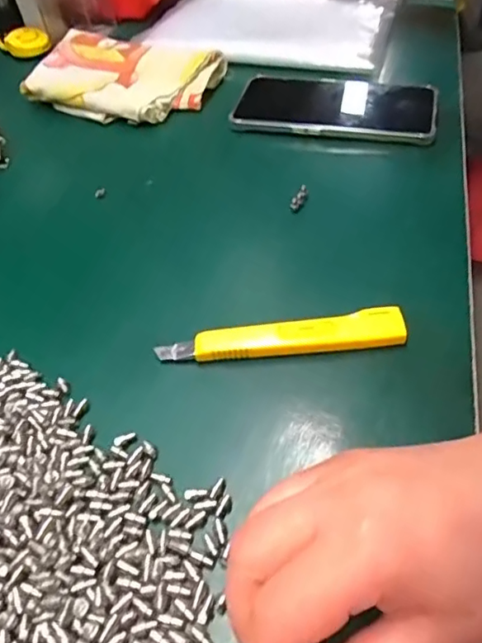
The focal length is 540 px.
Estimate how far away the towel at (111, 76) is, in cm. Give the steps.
Edges: (40, 62), (215, 89)
True size across the view ≈ 16.4 cm
Size in pixels = √((215 - 40)² + (89 - 62)²) = 177 px
Distance = focal length × true size / size in pixels = 540 × 16.4 / 177 = 50.0 cm
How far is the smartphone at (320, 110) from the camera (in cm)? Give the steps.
Edges: (235, 104), (436, 119)
True size across the view ≈ 17.1 cm
Size in pixels = √((436 - 235)² + (119 - 104)²) = 202 px
Distance = focal length × true size / size in pixels = 540 × 17.1 / 202 = 45.7 cm
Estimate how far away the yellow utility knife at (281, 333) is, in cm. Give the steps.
Edges: (154, 352), (405, 325)
True size across the view ≈ 13.6 cm
Size in pixels = √((405 - 154)² + (352 - 325)²) = 252 px
Distance = focal length × true size / size in pixels = 540 × 13.6 / 252 = 29.1 cm
